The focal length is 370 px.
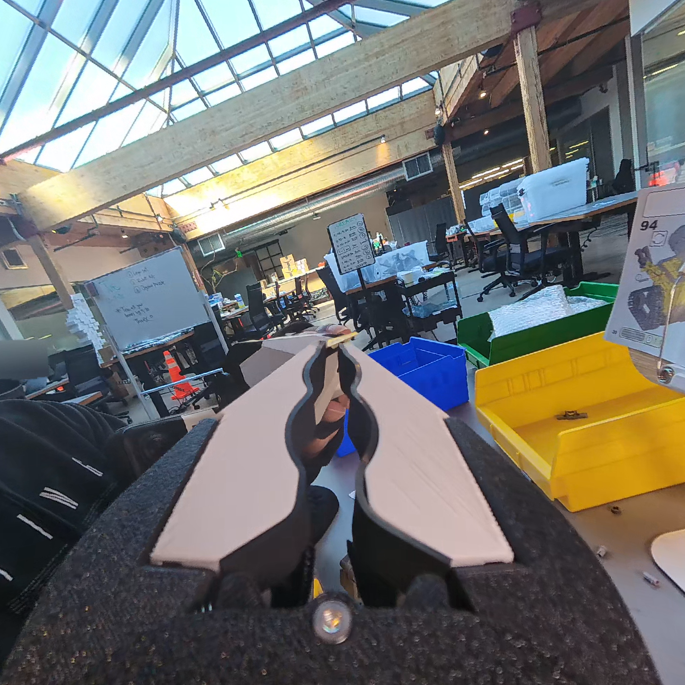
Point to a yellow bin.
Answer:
[612,418]

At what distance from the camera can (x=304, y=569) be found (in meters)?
0.335

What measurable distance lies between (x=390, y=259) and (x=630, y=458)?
2893 millimetres

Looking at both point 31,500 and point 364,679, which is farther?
point 31,500

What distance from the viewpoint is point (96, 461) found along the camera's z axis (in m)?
0.400

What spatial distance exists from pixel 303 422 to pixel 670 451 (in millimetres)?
413

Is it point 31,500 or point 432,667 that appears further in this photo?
point 31,500

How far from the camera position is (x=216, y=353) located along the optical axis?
13.313 feet

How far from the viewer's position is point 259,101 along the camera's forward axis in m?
5.228

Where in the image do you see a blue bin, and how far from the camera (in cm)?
[425,370], 63.4 cm

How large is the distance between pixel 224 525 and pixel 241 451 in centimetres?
2.0

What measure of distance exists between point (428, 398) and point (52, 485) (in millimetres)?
535

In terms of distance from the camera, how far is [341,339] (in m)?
0.159

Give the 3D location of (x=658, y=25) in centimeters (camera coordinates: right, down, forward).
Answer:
(364.1, -360.3, 476.7)

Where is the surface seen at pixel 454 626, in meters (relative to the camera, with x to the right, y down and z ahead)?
(0.015, 0.039, 0.047)

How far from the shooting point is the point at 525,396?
0.538 metres

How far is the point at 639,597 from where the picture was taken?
26.7cm

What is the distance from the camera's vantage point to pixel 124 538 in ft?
0.204

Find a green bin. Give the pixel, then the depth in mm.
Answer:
[531,337], 653 mm
